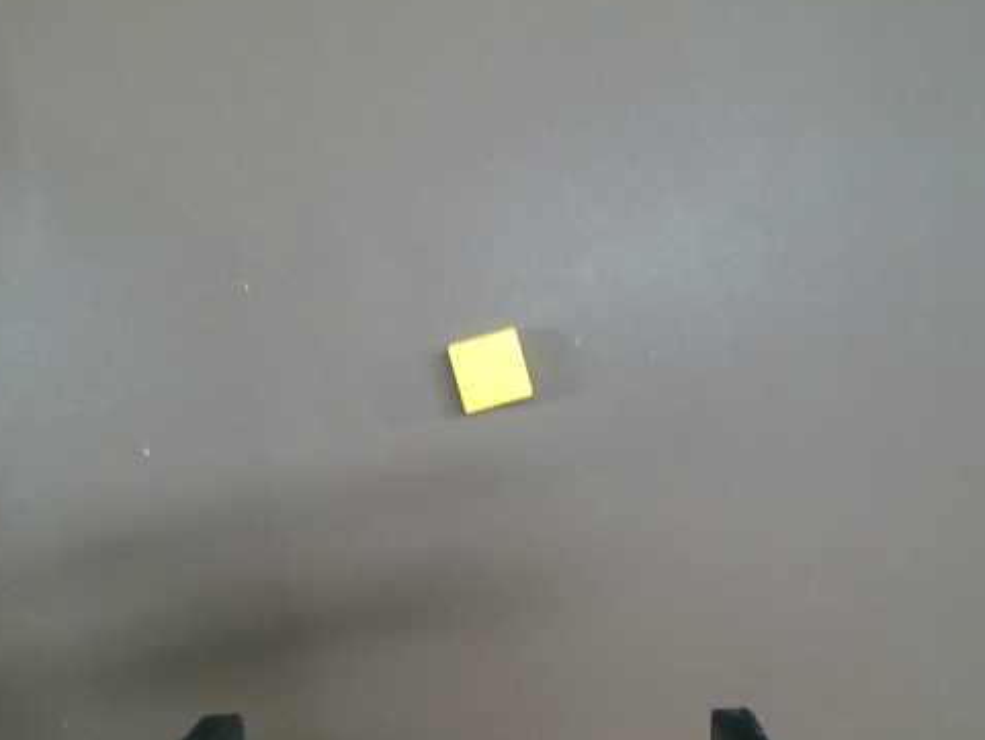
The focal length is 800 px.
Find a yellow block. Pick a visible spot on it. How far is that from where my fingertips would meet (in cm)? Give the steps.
Where the fingertips would meet: pixel (479, 724), depth ≈ 16.4 cm
Yellow block: pixel (492, 376), depth ≈ 58.1 cm
Ahead = object depth - fingertip depth = 58.1 - 16.4 = 41.7 cm
Right of the fingertips ≈ -1.8 cm
Down from the fingertips ≈ -10.3 cm
Distance = √(ahead² + right² + down²) = √(41.7² + (-1.8)² + (-10.3)²) = 43.0 cm
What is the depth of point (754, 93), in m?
0.587
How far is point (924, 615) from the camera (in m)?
0.629
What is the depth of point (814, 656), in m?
0.633
